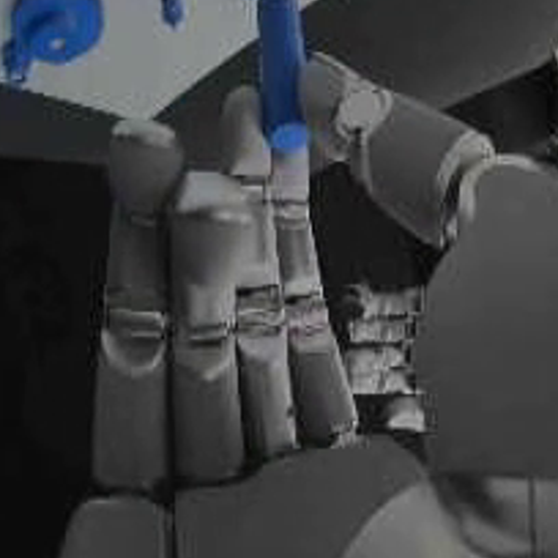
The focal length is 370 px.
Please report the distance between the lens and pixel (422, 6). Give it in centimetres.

It's 30.0 cm away.

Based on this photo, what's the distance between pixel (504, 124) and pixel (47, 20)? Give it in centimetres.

Roughly 138.4 cm in a straight line.

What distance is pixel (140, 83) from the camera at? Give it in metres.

Around 0.303 m.

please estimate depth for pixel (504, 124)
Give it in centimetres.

Pixel (504, 124) sits about 111.8 cm away.

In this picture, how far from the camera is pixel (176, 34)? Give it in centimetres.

Roughly 25.9 cm.

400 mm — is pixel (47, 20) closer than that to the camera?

yes

